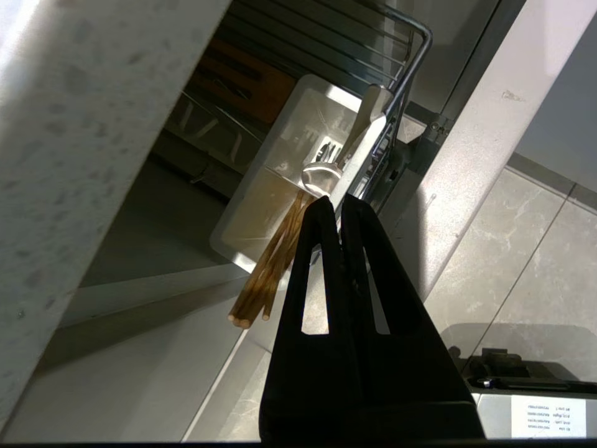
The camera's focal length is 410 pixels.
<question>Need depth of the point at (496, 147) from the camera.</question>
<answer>approximately 114 millimeters</answer>
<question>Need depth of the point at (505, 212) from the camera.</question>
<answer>approximately 792 millimeters</answer>
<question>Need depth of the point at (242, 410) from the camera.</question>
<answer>approximately 930 millimeters</answer>
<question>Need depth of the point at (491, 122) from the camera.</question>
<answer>approximately 114 millimeters</answer>
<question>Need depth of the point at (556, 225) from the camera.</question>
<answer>approximately 783 millimeters</answer>
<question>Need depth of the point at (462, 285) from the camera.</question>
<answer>approximately 822 millimeters</answer>
